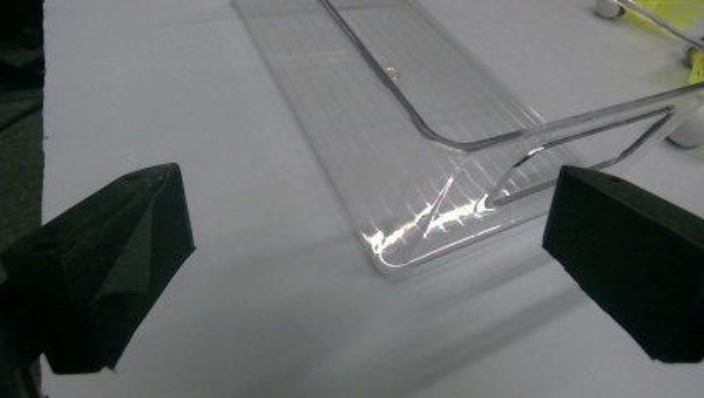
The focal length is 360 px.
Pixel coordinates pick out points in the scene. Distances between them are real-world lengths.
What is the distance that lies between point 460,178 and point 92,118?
0.194 m

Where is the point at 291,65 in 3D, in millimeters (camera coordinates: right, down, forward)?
(-40, -88, 235)

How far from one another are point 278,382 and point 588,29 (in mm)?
403

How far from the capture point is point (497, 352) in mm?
141

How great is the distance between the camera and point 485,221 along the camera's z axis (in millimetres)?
179

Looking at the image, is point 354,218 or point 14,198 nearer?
point 354,218

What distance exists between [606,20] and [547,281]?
1.107 feet

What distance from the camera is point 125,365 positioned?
4.71 inches

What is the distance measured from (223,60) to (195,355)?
0.585 ft

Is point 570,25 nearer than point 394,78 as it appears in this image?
No

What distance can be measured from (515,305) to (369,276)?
0.064 metres

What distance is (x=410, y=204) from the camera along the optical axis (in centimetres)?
17.9

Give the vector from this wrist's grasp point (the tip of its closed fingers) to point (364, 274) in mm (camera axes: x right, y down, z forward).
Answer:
(0, 36, 45)

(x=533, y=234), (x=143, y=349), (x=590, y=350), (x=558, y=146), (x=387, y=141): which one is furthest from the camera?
(x=558, y=146)

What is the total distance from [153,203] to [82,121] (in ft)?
0.500

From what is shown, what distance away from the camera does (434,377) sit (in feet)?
0.431

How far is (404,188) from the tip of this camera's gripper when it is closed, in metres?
0.080

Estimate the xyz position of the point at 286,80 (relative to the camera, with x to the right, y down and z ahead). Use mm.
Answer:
(-41, -74, 224)

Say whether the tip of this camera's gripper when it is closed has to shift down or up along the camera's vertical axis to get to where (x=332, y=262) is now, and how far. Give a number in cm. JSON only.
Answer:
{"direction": "down", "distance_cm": 3.2}

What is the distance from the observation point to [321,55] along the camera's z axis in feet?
0.810

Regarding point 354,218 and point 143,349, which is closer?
point 143,349

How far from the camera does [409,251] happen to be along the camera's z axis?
6.39 inches

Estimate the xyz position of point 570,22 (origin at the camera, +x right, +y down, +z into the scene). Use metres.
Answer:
(0.210, -0.171, 0.345)

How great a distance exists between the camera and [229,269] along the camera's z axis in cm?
14.5

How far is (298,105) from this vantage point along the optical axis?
0.212 meters

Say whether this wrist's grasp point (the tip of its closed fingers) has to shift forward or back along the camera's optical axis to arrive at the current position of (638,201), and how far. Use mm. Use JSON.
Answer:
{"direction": "back", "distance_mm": 38}

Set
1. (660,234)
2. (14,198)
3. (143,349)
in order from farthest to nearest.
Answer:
(14,198) > (143,349) > (660,234)
